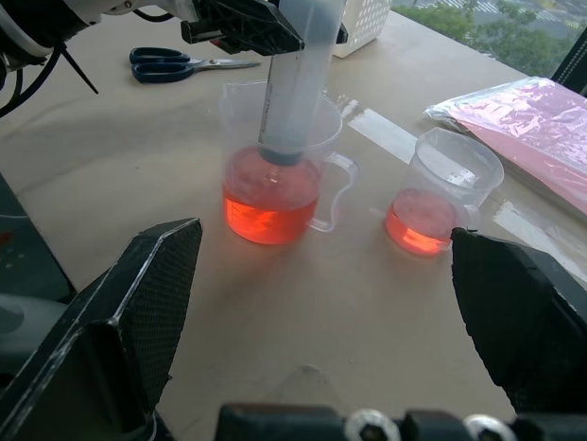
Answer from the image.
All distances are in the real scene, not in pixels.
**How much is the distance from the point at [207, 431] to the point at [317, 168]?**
19.1 centimeters or so.

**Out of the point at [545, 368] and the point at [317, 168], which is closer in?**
That's the point at [545, 368].

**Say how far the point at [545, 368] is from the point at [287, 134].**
Around 23.2 centimeters, point to point.

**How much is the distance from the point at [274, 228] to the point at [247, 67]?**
I'd say 32.6 centimeters.

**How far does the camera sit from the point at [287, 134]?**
The camera is 27.4 centimeters from the point at [287, 134].

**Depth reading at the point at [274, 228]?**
Estimated at 30.0 centimeters.

